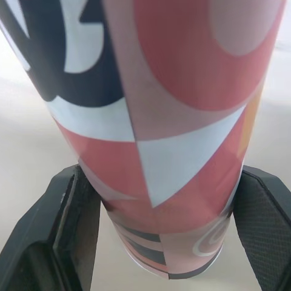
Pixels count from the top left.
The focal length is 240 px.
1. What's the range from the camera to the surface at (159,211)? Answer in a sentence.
The z-distance from the camera to the surface at (159,211) is 6.5 centimeters.
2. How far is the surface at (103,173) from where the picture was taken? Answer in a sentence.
Along the camera's viewing axis, the surface at (103,173) is 6.1 centimeters out.
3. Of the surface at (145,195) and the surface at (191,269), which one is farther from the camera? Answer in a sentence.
When the surface at (191,269) and the surface at (145,195) are compared by camera distance, the farther is the surface at (191,269).
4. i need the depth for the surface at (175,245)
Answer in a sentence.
The camera is separated from the surface at (175,245) by 7.7 centimeters.
